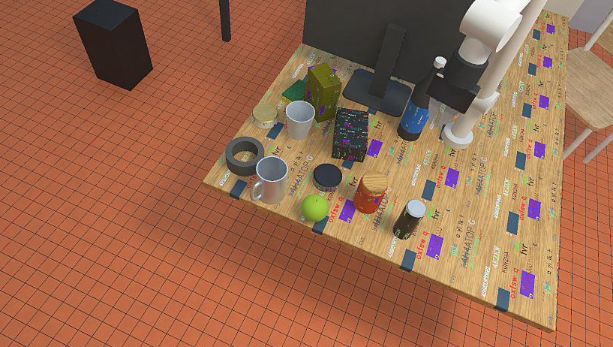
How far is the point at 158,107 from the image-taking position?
2.153m

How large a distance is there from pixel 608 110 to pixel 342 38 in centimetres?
128.7

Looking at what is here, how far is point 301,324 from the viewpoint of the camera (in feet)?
5.215

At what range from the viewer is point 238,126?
2.132m

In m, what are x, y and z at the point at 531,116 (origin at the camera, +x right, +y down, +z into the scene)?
(0.805, -0.203, 1.466)

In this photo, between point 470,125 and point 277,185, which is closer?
point 277,185

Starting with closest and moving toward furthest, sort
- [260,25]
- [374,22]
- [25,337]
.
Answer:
[374,22]
[25,337]
[260,25]

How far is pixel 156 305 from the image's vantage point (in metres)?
1.578

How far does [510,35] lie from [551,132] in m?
0.825

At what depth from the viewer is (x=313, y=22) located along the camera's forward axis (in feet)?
4.415

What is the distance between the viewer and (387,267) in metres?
1.761

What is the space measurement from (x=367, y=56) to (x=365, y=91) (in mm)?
129

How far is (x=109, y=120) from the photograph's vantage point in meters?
2.073

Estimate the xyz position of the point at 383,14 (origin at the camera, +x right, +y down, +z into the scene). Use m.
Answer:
(0.231, -0.473, 1.224)

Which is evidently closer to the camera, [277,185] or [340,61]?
[277,185]

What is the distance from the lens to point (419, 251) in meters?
1.114

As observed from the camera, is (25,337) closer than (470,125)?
No

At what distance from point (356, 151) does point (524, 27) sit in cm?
52.7

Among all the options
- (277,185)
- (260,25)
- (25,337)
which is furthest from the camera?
(260,25)

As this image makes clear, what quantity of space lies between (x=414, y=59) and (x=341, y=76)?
0.953 feet

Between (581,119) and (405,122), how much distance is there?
98.9 cm

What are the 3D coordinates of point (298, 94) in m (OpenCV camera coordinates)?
(-0.028, -0.264, 1.374)

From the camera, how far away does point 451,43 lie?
1.203m
